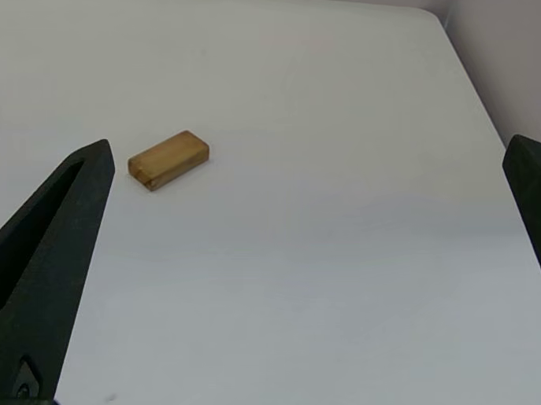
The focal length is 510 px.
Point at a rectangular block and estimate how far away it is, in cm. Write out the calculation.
Position in the image: (169, 159)
Edge pixels: (135, 178), (203, 140)
Span in the image = √((203 − 135)² + (178 − 140)²) = 78 px
True span ≈ 6.3 cm
Depth = focal length × true span / span in the image = 510 × 6.3 / 78 = 41.2 cm
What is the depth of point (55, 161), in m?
0.399
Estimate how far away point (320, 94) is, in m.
0.512
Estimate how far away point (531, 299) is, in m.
0.332
